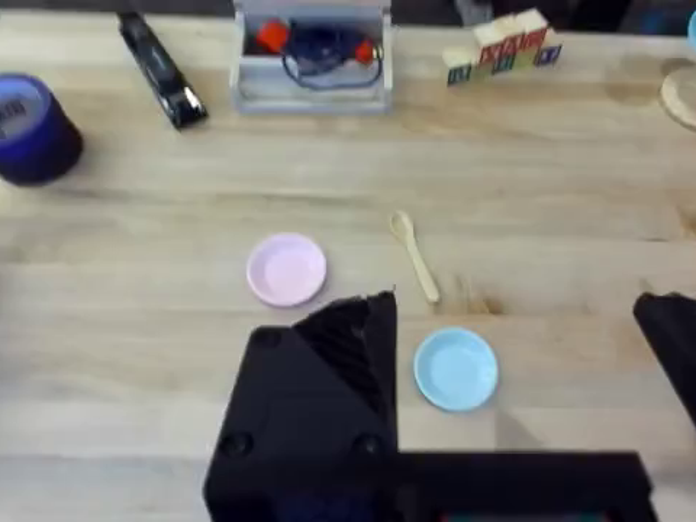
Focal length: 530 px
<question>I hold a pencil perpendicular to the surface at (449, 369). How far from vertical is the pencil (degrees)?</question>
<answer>2 deg.</answer>
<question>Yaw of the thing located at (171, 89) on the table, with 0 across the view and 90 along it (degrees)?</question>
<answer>55 deg.</answer>
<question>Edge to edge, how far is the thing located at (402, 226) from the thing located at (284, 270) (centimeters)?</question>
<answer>8.0 cm.</answer>
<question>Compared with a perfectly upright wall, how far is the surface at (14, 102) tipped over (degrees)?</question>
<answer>84 deg.</answer>
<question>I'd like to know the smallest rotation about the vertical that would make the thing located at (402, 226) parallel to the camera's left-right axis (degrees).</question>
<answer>69 deg.</answer>
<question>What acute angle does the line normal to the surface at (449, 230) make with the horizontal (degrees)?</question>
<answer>90 deg.</answer>
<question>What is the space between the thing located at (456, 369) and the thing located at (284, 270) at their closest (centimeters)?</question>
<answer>11.6 cm.</answer>
